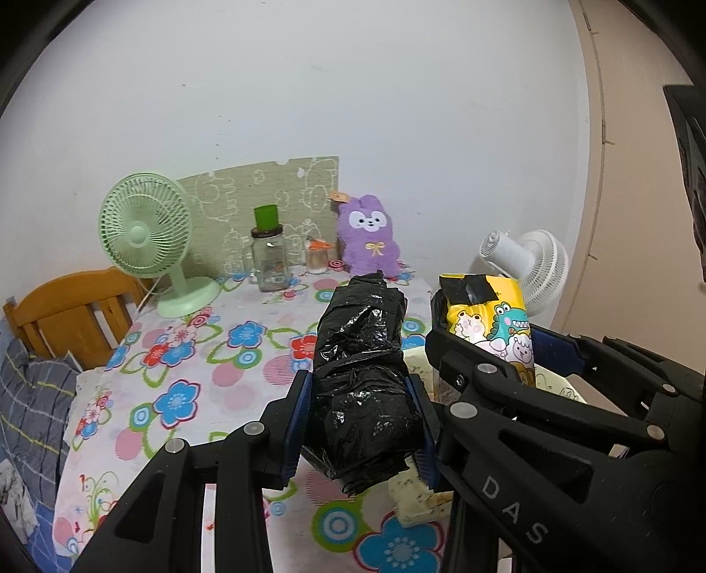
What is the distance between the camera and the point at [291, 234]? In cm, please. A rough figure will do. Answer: Its depth is about 68 cm.
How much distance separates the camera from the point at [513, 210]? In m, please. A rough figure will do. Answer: I'd say 0.80 m.
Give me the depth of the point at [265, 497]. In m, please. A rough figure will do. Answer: 0.22 m from the camera.
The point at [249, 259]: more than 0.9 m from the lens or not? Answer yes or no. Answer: no
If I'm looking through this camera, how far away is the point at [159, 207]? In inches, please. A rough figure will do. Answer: The camera is 14 in from the point at [159, 207].
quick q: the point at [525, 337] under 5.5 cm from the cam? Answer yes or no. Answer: no
